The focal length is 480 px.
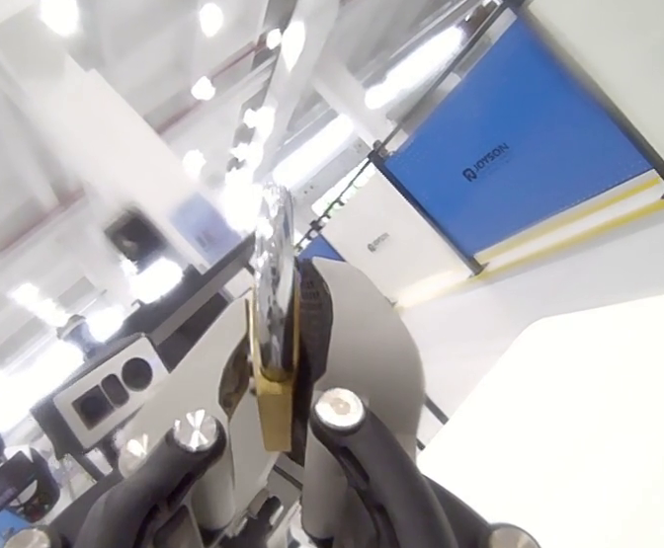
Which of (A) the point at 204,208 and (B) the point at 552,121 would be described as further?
(A) the point at 204,208

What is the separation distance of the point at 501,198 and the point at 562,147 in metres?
0.556

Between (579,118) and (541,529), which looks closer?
(541,529)

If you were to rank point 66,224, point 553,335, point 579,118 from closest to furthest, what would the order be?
point 553,335 → point 579,118 → point 66,224

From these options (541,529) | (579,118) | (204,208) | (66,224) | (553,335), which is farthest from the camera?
(66,224)

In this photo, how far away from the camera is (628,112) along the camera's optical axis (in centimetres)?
228.6

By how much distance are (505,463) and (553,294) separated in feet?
6.883

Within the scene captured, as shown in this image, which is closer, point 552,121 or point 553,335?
point 553,335

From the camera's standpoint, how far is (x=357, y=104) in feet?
19.559

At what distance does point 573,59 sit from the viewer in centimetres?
229.0

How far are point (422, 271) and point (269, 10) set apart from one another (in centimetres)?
326.8

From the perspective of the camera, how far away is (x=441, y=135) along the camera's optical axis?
10.220ft

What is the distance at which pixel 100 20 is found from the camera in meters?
3.605

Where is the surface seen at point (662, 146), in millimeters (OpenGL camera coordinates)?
(1494, 575, -2291)

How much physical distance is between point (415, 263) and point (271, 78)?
3.183 metres

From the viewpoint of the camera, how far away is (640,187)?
8.150 ft

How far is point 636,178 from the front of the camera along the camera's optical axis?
2471mm

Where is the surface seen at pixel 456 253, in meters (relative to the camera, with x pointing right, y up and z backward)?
(0.879, 0.142, -3.497)

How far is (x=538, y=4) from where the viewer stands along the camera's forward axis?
7.320ft

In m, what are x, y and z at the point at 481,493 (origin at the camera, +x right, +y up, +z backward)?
(0.159, -0.232, -0.501)

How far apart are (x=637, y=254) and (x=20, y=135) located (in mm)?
4490

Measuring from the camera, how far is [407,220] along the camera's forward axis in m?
3.746

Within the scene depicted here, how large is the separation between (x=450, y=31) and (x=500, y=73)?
4316 millimetres
